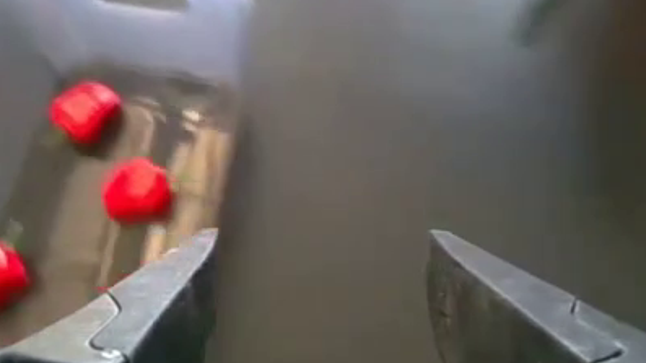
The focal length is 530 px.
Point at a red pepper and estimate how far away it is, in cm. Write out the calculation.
Pixel: (87, 104)
Edge pixels: (64, 131), (103, 87)
Size in pixels = √((103 − 64)² + (131 − 87)²) = 59 px
True size ≈ 3.3 cm
Distance = focal length × true size ÷ size in pixels = 530 × 3.3 ÷ 59 = 29.6 cm
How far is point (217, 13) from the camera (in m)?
0.27
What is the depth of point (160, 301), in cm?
7.4
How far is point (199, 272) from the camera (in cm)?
8.9
